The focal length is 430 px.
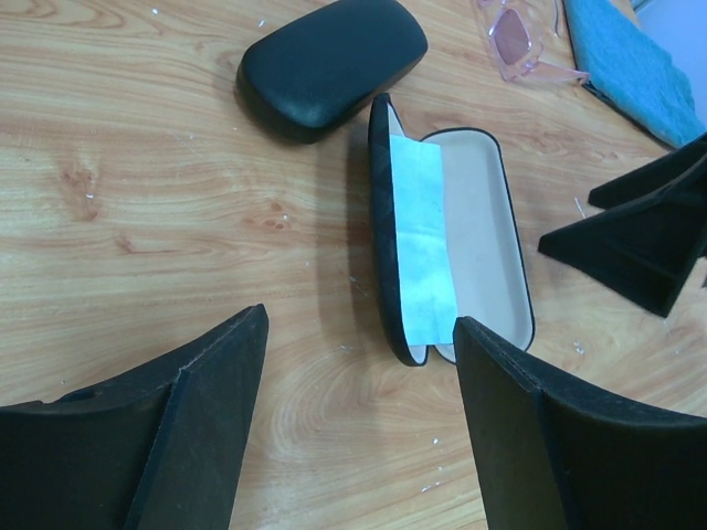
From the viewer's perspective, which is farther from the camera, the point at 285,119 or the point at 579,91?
the point at 579,91

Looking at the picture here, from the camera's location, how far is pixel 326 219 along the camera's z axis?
9.93 inches

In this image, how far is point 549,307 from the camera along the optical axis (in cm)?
33.6

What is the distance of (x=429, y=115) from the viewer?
334 mm

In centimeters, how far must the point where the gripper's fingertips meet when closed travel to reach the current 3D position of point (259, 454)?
8.9

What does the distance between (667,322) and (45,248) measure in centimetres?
51.1

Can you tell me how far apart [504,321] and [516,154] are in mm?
176

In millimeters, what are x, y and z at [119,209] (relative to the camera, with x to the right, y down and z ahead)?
(-109, -27, 194)

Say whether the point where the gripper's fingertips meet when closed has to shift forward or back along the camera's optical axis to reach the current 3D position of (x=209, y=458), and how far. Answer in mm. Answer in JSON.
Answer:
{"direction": "back", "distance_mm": 51}

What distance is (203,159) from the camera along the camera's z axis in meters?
0.223

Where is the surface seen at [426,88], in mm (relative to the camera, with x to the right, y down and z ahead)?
(53, -144, 343)

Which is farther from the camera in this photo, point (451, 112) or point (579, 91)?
point (579, 91)

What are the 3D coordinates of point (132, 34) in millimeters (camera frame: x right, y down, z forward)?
(-120, -123, 224)

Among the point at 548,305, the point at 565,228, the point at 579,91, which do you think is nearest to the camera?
the point at 565,228

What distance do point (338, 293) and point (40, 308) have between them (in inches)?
5.32

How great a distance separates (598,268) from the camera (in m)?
0.248

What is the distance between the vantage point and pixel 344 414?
0.219 meters

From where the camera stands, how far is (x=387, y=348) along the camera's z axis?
0.245 metres

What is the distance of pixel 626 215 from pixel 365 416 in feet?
0.571

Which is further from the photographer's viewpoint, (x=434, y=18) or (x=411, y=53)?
(x=434, y=18)

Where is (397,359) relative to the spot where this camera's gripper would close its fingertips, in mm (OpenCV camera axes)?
(22, 33, 97)

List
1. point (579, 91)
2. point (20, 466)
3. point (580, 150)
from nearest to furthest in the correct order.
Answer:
point (20, 466), point (580, 150), point (579, 91)

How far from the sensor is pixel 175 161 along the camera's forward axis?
0.215 m

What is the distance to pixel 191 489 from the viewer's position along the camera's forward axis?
3.47 inches

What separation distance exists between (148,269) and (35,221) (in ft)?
0.153

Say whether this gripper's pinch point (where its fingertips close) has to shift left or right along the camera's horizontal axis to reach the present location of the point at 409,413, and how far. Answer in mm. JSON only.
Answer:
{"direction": "right", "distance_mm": 28}

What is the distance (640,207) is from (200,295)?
0.222 metres
